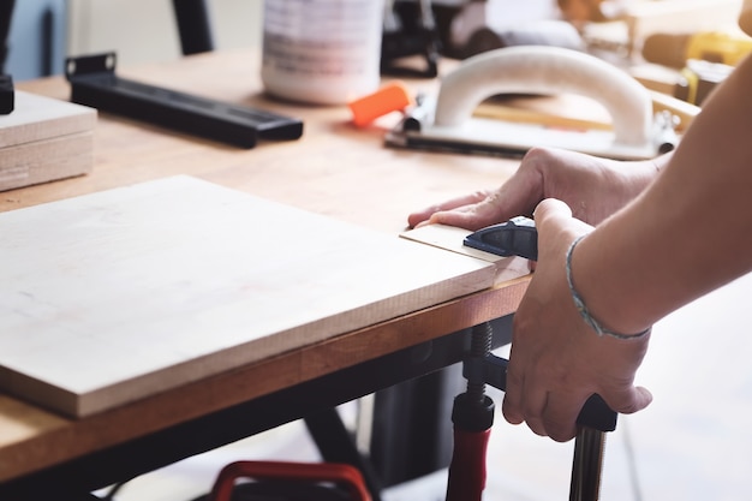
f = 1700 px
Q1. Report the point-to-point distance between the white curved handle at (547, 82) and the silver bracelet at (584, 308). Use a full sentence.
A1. As the crow flies, the white curved handle at (547, 82) to the silver bracelet at (584, 308) is 0.37 m.

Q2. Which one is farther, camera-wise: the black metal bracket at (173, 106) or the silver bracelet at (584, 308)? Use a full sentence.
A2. Of the black metal bracket at (173, 106) and the silver bracelet at (584, 308), the more distant from the viewpoint is the black metal bracket.

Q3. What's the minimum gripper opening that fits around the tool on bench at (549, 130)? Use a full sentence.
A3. The breadth of the tool on bench at (549, 130) is about 0.08 m.

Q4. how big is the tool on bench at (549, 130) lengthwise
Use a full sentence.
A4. The length of the tool on bench at (549, 130) is about 0.21 m.

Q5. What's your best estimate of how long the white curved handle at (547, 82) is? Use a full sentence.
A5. Tip to tip, the white curved handle at (547, 82) measures about 0.16 m.

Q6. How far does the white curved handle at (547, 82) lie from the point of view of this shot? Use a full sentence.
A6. The z-distance from the camera to the white curved handle at (547, 82) is 1.36 m.

